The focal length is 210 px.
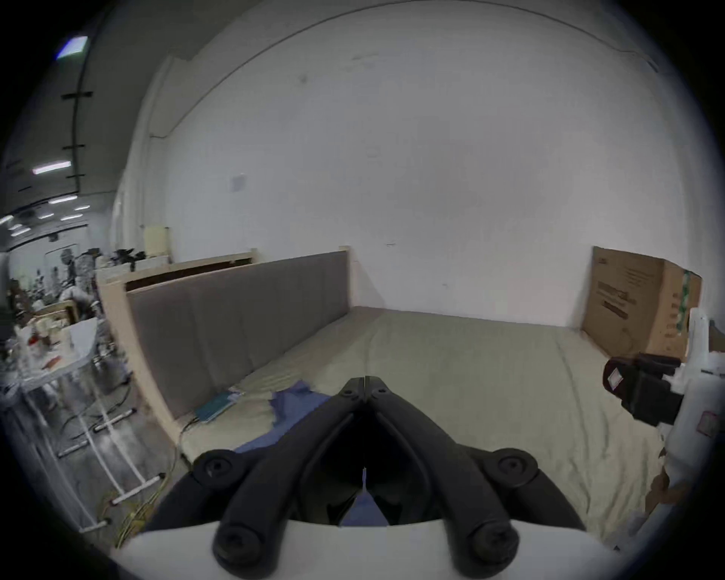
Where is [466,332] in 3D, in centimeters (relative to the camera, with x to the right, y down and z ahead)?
(49.1, 19.7, 93.6)

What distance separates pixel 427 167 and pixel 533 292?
3.011ft

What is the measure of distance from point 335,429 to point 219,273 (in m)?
0.616

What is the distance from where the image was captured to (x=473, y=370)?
641mm

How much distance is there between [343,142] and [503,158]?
97.2cm

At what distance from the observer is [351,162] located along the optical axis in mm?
1183

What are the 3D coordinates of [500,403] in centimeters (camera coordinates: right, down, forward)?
(38.7, 31.6, 46.8)

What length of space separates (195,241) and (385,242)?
7.767 ft

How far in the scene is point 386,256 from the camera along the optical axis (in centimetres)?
125.2

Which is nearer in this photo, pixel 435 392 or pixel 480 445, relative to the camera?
pixel 480 445

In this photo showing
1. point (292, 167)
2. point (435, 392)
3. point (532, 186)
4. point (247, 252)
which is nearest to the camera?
point (435, 392)

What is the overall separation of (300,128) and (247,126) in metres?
0.695

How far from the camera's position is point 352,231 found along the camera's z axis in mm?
1293

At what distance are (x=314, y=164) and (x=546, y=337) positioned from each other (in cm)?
172.5

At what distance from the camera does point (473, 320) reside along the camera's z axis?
1071 mm

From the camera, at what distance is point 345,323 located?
3.572 ft

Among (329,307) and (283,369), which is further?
(329,307)

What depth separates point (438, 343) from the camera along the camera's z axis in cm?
85.2

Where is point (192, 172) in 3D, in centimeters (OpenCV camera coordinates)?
(-216.7, -151.1, 188.2)

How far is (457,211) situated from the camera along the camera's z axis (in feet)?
3.409

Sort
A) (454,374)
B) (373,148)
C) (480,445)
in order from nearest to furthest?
1. (480,445)
2. (454,374)
3. (373,148)

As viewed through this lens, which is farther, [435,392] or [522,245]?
[522,245]

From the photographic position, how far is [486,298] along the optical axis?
107.3cm
